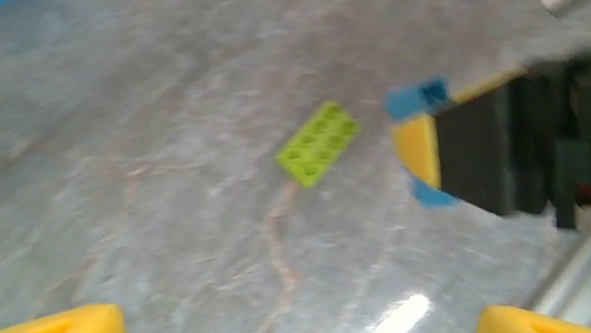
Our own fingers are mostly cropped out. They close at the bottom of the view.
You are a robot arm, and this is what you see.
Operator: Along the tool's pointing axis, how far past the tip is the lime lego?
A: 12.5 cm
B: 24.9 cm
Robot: B
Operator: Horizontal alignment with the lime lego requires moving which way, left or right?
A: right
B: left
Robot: A
